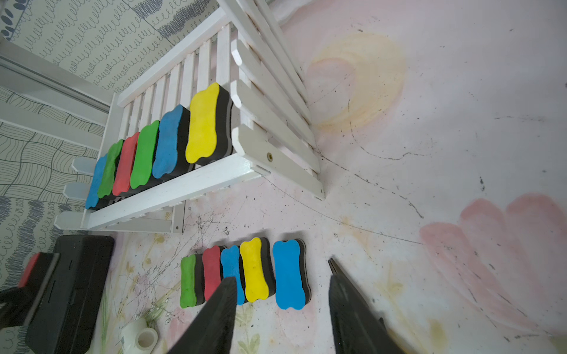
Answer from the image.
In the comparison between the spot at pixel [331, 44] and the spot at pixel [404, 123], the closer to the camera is the spot at pixel [404, 123].
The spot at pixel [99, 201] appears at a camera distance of 25.1 centimetres.
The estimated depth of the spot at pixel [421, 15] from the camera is 25.8 centimetres.
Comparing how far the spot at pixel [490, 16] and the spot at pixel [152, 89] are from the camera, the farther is the spot at pixel [152, 89].
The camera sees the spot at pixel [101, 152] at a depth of 29.5 centimetres.
